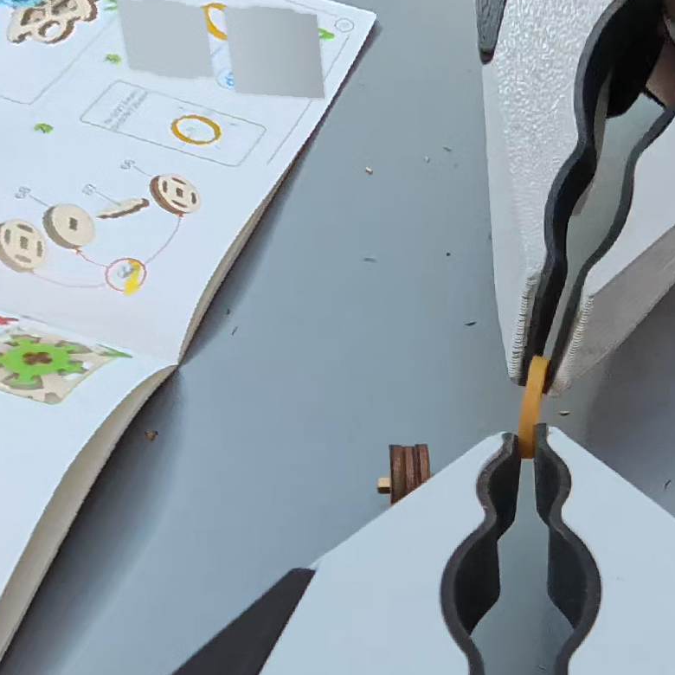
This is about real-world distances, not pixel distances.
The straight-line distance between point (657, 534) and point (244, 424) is 11.8 cm.
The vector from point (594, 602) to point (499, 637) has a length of 7.6 cm.
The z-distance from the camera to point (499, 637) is 14.7 cm.
